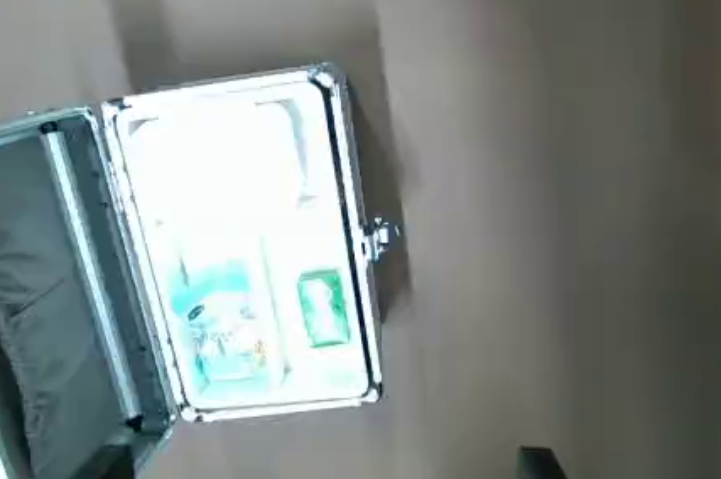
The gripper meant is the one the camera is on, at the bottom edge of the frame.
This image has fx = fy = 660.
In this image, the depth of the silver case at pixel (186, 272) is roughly 50.7 centimeters.
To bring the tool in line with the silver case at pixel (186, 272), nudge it left.
